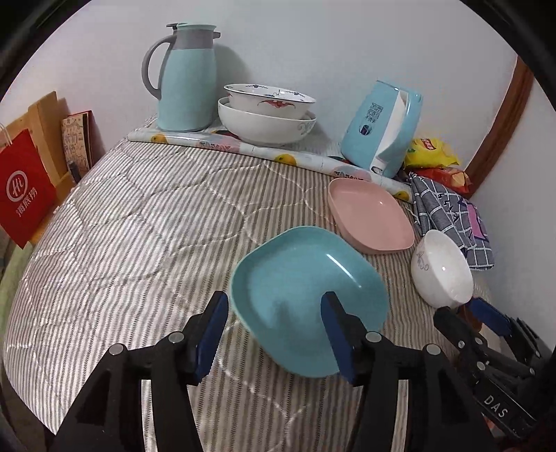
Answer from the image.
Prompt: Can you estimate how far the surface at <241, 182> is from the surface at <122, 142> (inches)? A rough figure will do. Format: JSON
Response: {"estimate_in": 12}

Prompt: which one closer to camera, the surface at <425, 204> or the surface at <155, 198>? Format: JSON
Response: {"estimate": "surface at <155, 198>"}

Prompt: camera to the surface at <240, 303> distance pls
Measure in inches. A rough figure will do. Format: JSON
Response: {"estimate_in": 7}

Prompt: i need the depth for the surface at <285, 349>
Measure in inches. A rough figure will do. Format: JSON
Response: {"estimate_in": 7}

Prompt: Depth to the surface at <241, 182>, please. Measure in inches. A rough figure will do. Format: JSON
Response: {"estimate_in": 12}

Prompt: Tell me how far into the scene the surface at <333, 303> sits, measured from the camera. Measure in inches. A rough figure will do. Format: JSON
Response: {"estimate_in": 4}

